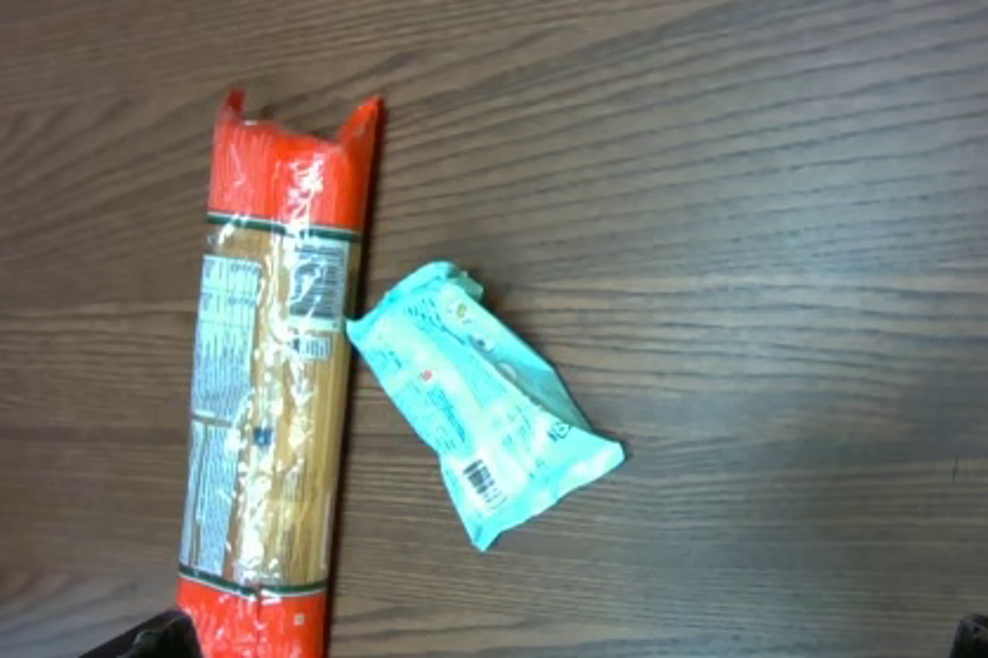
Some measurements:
- Could you tell me the width of the packet at [479, 399]?
- I'd put it at 7 centimeters.
- Need the packet at [479, 399]'s length.
- 12 centimeters, roughly.
- At what distance from the camera does the packet at [479, 399] appear?
- The camera is 35 centimeters from the packet at [479, 399].
